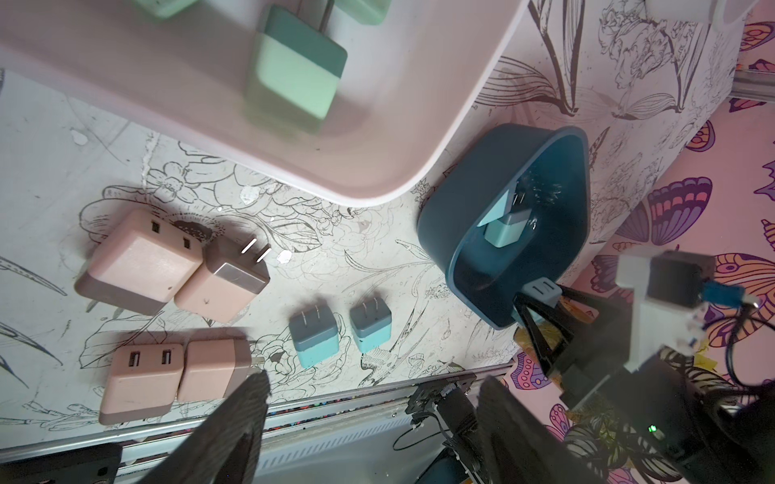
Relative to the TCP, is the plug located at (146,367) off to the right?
no
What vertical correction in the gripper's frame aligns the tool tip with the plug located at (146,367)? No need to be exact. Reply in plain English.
The gripper's vertical error to the plug located at (146,367), expressed in its own frame, is 7 cm down.
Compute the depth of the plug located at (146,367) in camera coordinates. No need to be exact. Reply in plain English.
Looking through the camera, the plug located at (146,367) is about 19 cm away.
